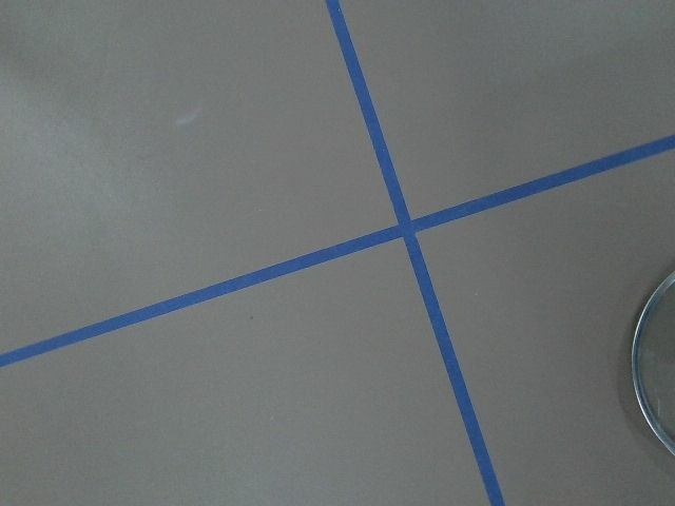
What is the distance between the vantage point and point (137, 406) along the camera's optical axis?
40.3 cm

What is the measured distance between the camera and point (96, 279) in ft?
1.347

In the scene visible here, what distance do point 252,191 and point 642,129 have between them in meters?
0.304

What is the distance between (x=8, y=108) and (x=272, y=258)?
10.65 inches

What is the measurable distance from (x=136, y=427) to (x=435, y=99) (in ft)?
1.177

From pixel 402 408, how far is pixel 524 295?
12.8 centimetres

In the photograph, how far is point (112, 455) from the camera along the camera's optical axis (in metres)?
0.404

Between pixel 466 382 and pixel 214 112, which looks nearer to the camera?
pixel 466 382

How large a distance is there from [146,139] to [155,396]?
8.41 inches

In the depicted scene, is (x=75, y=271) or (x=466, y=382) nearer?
(x=466, y=382)

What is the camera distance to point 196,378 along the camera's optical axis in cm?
39.8

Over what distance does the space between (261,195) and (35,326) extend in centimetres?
22.4

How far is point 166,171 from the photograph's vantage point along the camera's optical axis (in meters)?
0.407

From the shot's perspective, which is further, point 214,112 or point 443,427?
point 214,112

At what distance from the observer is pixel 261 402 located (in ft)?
1.285

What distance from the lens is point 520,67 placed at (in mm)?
379

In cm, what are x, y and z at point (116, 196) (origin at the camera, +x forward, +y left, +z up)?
(41.1, 18.6, 4.9)

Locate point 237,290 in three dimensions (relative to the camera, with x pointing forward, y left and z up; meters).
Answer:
(0.397, 0.081, -0.029)

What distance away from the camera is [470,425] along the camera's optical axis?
1.225 feet

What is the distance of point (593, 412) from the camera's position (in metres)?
0.364

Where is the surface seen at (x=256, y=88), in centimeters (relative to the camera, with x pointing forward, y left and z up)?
(40.1, 6.6, 13.7)
